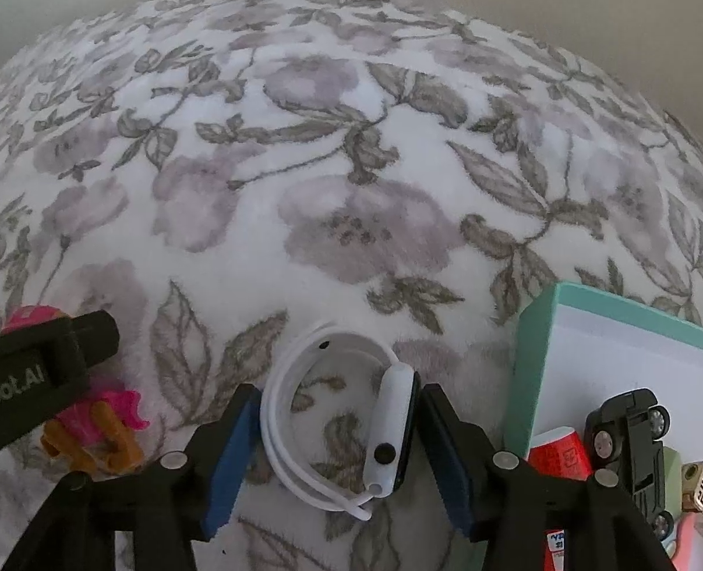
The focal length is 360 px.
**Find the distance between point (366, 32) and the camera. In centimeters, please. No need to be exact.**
Point (366, 32) sits about 23cm away.

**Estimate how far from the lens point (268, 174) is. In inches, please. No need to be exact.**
Maybe 6in.

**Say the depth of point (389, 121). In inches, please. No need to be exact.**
About 7in.

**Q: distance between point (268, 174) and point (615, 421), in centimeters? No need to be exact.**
roughly 18cm

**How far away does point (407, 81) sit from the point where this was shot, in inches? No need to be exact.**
Point (407, 81) sits about 7in away.

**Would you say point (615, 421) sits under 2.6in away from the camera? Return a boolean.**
false

